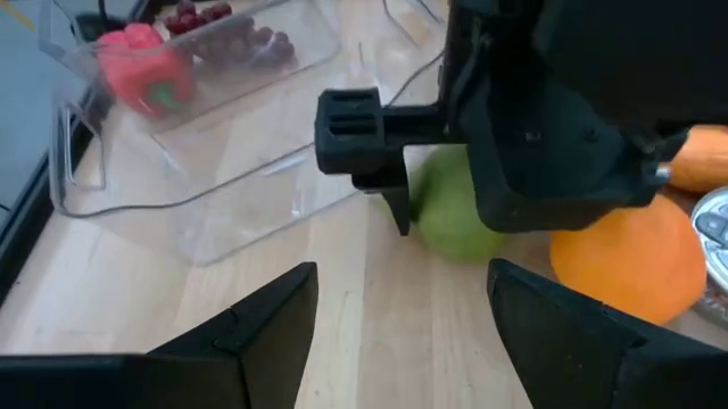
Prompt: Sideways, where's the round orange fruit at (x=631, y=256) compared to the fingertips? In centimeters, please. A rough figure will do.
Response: right by 12 cm

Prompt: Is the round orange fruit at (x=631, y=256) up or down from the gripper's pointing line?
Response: down

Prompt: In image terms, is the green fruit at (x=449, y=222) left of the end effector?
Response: no

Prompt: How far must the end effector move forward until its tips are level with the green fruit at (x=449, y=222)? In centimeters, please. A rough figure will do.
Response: 10 cm

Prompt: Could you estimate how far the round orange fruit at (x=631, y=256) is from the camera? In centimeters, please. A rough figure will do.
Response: 18 cm

